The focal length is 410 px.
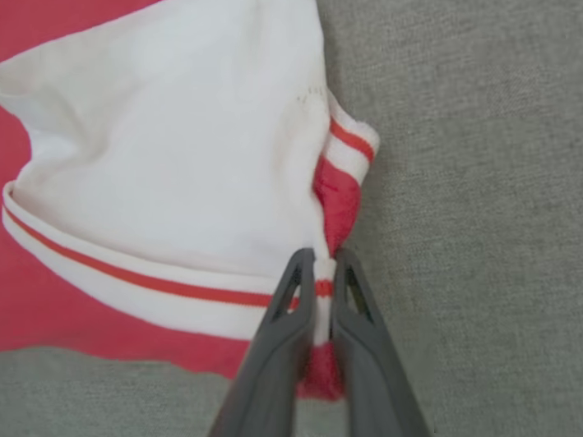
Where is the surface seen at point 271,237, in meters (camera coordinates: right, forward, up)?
(-0.006, 0.122, -0.006)

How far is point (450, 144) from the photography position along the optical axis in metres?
0.119

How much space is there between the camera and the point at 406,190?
4.86 inches

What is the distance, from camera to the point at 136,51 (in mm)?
149

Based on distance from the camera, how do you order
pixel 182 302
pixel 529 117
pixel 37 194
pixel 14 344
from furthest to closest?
pixel 14 344, pixel 37 194, pixel 182 302, pixel 529 117

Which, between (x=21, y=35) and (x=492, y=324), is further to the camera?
(x=21, y=35)

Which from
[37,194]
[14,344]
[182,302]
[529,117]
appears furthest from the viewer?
[14,344]

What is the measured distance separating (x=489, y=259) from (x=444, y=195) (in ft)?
0.075

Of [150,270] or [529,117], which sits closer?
[529,117]

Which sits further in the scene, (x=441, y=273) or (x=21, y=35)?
(x=21, y=35)

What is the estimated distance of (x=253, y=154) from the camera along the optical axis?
0.409 feet

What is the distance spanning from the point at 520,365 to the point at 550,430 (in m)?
0.020

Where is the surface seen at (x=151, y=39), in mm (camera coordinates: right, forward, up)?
(-50, 147, 65)

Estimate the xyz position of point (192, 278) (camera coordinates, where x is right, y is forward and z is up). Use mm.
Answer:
(-32, 135, -19)

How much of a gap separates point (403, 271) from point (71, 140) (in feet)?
0.419

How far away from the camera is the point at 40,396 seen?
0.197m

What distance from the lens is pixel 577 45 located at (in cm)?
10.7

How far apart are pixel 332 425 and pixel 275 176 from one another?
0.088 m

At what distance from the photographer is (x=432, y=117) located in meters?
0.122

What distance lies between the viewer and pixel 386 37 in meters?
0.131

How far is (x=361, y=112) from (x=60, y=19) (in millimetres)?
151

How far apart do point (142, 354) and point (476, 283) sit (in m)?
0.125

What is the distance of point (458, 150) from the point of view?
11.8 cm
